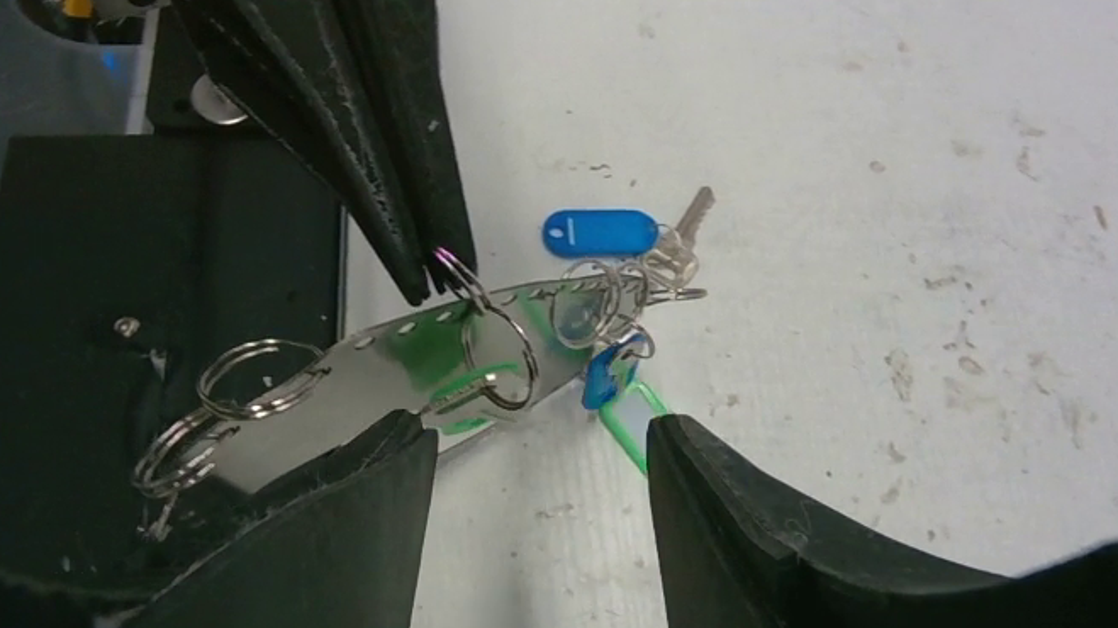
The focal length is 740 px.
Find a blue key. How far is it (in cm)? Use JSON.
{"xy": [604, 231], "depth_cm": 31.1}
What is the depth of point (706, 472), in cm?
10.7
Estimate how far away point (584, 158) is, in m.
0.328
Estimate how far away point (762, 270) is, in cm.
31.6
